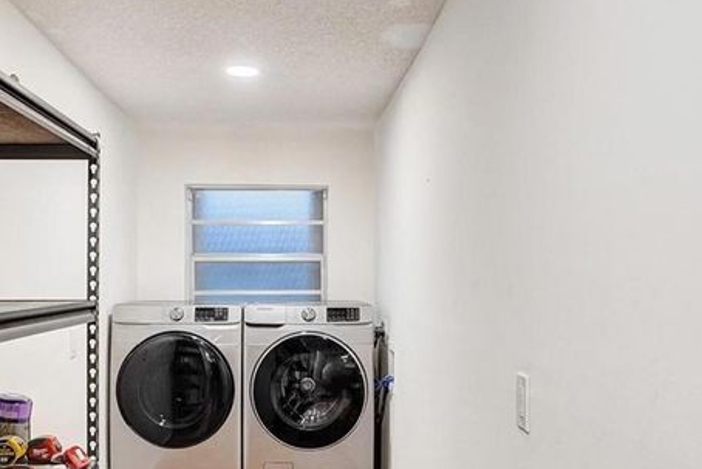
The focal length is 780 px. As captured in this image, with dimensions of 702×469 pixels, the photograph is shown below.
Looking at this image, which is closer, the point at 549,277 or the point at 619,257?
the point at 619,257

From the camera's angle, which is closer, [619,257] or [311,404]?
[619,257]

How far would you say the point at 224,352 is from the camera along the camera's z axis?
398 cm

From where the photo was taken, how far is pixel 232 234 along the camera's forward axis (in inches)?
194

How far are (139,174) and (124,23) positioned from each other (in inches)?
77.1

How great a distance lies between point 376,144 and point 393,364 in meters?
1.44

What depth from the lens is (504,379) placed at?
6.19 feet

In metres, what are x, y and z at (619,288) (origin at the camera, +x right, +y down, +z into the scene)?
(0.43, 0.09, 1.26)

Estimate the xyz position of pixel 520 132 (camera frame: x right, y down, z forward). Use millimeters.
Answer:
(381, -228, 1813)

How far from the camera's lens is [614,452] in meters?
1.26

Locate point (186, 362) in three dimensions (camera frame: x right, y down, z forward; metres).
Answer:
(-0.86, 0.67, 3.98)

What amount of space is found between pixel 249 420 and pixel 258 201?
152cm

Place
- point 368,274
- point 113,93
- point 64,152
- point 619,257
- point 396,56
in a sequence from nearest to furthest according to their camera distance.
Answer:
1. point 619,257
2. point 64,152
3. point 396,56
4. point 113,93
5. point 368,274

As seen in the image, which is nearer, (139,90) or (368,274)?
(139,90)

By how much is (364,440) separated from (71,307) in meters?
2.61

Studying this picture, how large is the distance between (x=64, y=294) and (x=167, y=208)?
5.57 feet

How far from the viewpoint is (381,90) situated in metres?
3.95

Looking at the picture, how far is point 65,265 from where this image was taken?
316 centimetres

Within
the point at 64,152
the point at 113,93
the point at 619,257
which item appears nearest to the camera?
the point at 619,257

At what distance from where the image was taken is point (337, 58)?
3368mm

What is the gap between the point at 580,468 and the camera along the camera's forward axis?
1.40 meters

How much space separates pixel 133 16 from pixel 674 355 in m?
2.31

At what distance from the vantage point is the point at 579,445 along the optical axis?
141 cm
